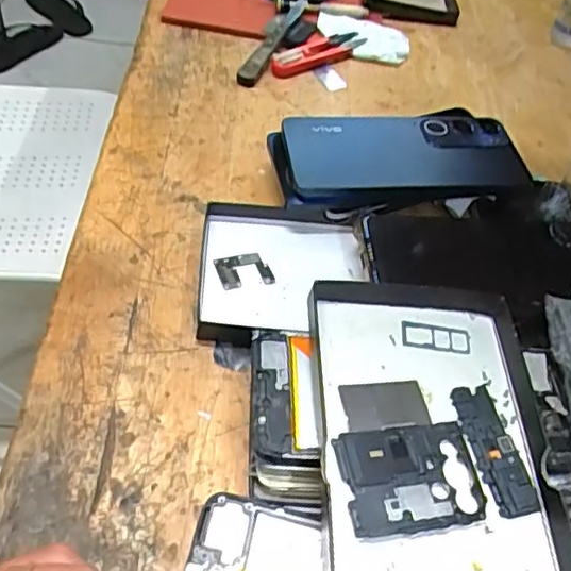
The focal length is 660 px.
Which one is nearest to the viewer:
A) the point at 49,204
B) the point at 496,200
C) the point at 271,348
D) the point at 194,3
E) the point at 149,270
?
the point at 271,348

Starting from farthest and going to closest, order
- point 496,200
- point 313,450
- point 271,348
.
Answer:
point 496,200
point 271,348
point 313,450

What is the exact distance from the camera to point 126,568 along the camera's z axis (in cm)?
29.5

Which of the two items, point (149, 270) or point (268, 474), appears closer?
point (268, 474)

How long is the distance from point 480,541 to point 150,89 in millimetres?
399

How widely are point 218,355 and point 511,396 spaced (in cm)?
15.8

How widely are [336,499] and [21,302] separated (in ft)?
3.34

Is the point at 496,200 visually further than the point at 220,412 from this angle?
Yes

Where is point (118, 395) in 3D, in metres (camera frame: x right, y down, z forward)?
(-0.088, 0.058, 0.349)

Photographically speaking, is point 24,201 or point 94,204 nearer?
point 94,204

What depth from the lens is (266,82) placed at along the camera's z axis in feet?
1.74

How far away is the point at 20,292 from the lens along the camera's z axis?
46.13 inches

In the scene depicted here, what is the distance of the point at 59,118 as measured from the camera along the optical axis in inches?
35.91

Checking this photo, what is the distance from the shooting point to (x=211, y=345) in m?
0.37

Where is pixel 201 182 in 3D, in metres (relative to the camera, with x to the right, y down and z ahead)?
(-0.059, -0.072, 0.461)

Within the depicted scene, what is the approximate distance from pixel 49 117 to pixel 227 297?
63.9cm

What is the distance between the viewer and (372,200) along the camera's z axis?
0.43 m

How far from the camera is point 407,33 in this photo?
1.945ft

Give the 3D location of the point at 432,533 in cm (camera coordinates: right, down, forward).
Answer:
(6.5, 11.0, 29.4)

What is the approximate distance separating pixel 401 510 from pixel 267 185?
24.7 centimetres

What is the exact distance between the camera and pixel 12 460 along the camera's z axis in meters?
0.32

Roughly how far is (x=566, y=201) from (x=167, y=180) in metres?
0.28

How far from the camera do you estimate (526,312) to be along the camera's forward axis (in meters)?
0.38
